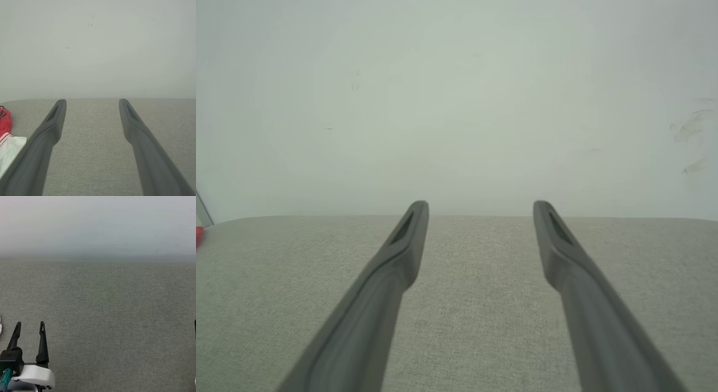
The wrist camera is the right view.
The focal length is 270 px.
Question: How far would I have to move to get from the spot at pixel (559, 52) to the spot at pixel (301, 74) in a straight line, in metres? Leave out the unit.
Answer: 0.622

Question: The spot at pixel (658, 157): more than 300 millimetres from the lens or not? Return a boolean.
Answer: true

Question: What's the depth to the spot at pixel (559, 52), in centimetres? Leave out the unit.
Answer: 52.0

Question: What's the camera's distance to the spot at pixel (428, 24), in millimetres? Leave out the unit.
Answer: 565

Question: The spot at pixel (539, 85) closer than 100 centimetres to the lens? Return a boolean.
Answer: true

